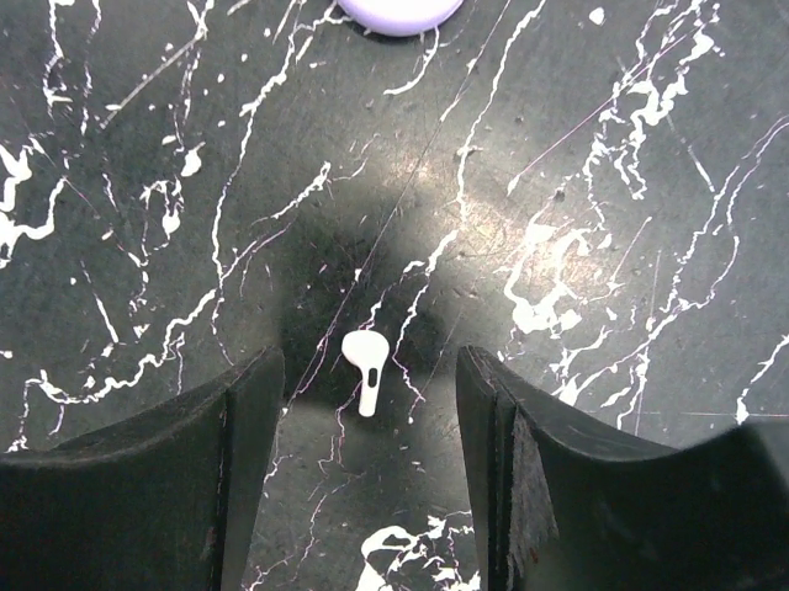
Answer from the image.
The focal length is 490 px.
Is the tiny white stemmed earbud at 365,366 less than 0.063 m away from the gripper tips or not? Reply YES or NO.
YES

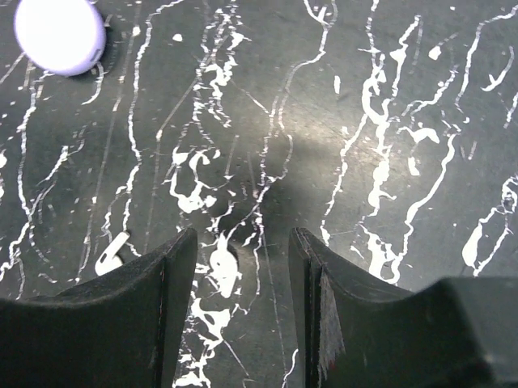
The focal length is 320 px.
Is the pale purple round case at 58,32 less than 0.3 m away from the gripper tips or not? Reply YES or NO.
YES

